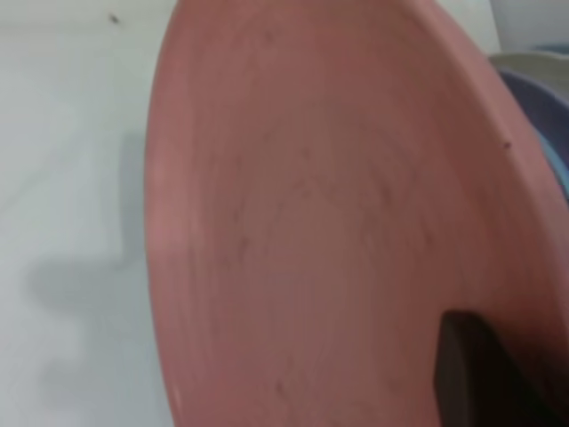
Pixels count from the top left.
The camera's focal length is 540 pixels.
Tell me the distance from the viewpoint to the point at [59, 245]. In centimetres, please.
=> 34.1
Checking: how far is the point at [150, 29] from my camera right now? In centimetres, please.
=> 37.6
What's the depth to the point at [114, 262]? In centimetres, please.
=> 35.3
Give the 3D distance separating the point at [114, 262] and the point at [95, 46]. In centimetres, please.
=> 14.3
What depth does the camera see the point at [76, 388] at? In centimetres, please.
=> 33.9
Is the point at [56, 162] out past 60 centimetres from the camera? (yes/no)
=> no
